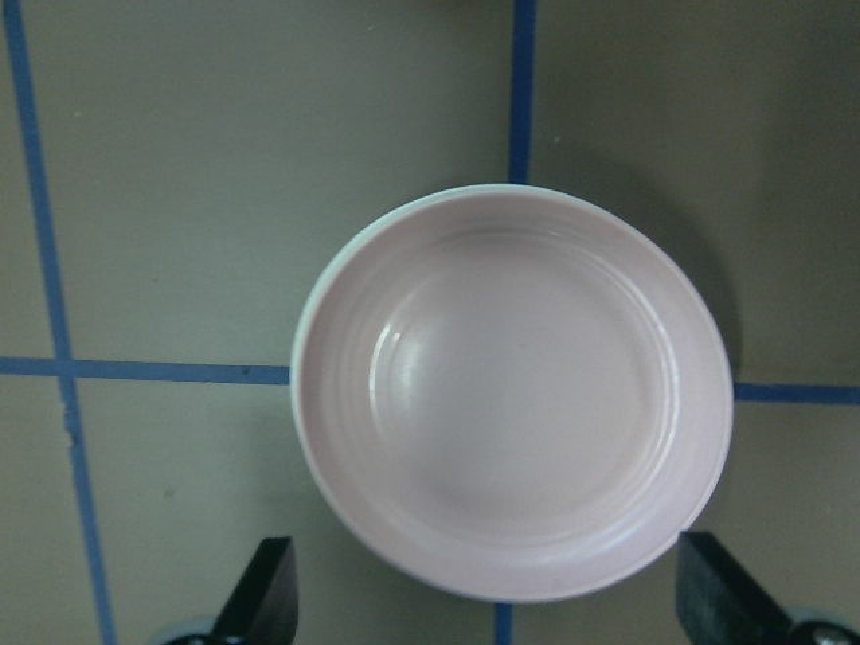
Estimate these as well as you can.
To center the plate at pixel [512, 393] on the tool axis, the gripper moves 2.7 cm to the right and 0.4 cm up.
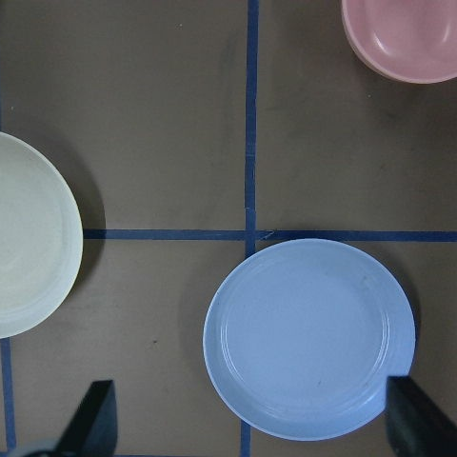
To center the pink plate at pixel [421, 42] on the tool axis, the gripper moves 17.2 cm to the right and 19.7 cm up.
